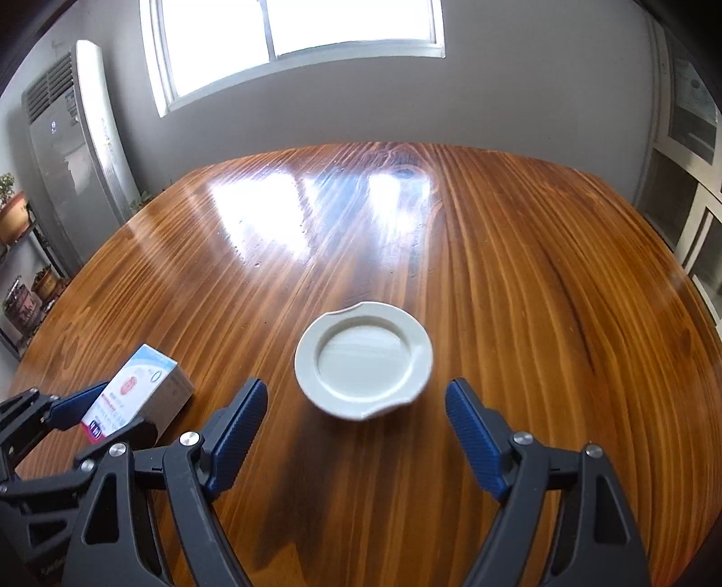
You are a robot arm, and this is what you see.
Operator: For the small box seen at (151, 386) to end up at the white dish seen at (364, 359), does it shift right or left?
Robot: right
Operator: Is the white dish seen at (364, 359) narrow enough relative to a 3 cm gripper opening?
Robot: no
